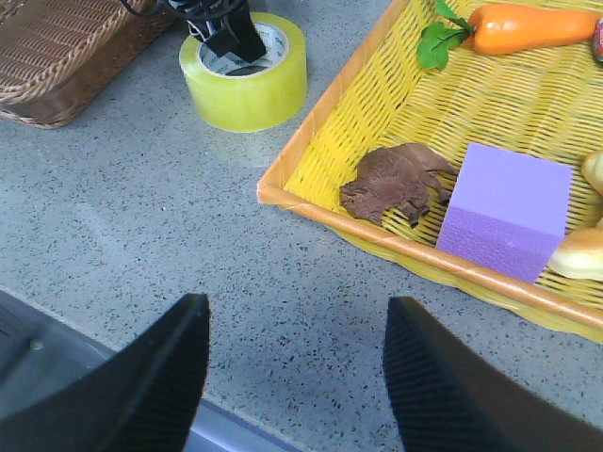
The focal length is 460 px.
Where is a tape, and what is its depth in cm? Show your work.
Pixel: (239, 96)
Edge pixels: (191, 96), (305, 54)
Size in pixels = sqrt((305 - 191)**2 + (96 - 54)**2) = 121 px
True size ~ 10.6 cm
Distance from the camera = focal length * true size / size in pixels = 460 * 10.6 / 121 = 40.3 cm
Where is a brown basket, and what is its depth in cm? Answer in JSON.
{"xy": [63, 60], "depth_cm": 38.8}
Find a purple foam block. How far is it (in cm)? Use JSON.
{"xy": [505, 217], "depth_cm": 25.7}
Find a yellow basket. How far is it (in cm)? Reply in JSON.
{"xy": [532, 103], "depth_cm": 40.2}
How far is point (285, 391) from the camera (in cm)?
28.2
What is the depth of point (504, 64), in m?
0.430
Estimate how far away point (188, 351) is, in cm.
9.6
